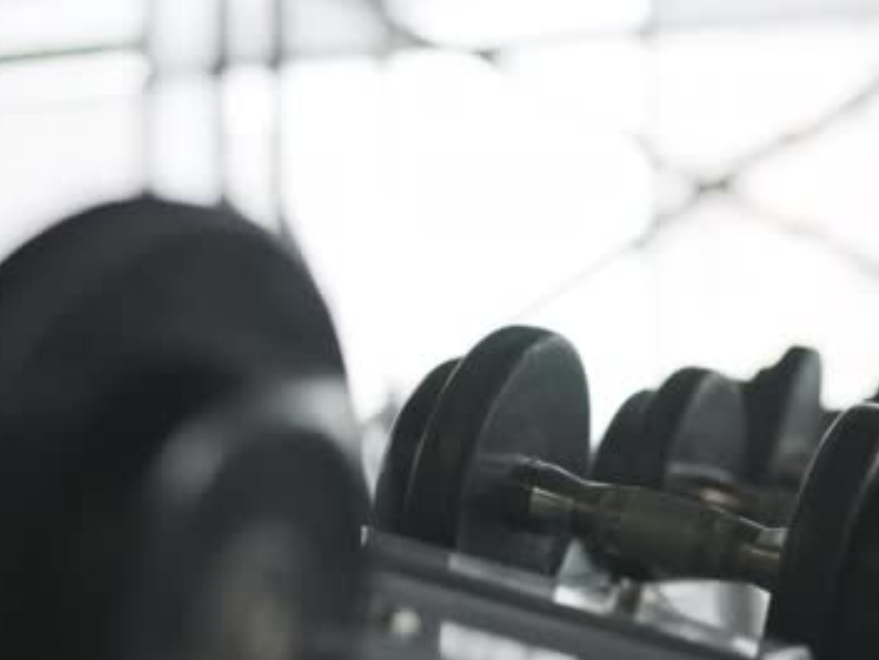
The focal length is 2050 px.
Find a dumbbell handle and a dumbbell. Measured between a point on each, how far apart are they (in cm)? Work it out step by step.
Dumbbell handle: at (641, 524), depth ≈ 117.5 cm
Dumbbell: at (808, 566), depth ≈ 107.4 cm
Offset in the image plane ≈ 8.7 cm
Depth offset = 117.5 − 107.4 = 10.1 cm
Total distance = √(offset in the image plane² + depth offset²) = √(8.7² + 10.1²) = 13.3 cm
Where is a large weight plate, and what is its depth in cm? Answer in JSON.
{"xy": [832, 521], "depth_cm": 107.1}
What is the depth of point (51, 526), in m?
0.67
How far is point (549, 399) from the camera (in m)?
1.22
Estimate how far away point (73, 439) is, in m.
0.67
